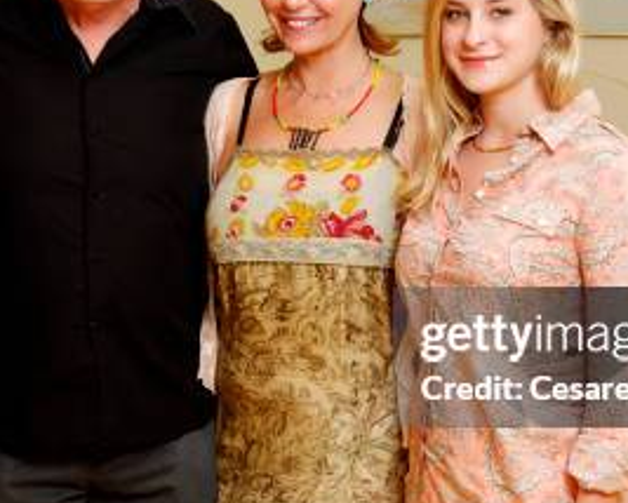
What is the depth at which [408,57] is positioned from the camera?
666cm

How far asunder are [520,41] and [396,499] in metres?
0.64

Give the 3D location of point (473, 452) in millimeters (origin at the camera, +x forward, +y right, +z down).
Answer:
(1940, 202, 253)

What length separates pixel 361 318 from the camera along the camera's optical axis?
202 centimetres

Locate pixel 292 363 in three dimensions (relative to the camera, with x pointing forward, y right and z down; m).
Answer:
(2.03, -0.03, 0.15)

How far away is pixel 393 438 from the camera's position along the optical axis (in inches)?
80.9

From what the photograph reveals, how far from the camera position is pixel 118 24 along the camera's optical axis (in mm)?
2112

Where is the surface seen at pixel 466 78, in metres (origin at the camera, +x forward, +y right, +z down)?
(1.93, 0.19, -0.22)

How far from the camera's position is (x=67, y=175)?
2.02 meters

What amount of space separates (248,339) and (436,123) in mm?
388

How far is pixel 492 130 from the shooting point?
6.49ft

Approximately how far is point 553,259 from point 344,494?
438mm

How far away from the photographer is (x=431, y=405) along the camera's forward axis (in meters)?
2.00

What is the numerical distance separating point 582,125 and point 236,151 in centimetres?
49

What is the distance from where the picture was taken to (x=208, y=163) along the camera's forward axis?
213 centimetres

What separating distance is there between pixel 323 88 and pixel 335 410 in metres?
0.45

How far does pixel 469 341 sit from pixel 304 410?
0.25 m

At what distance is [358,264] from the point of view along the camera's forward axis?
2.01m
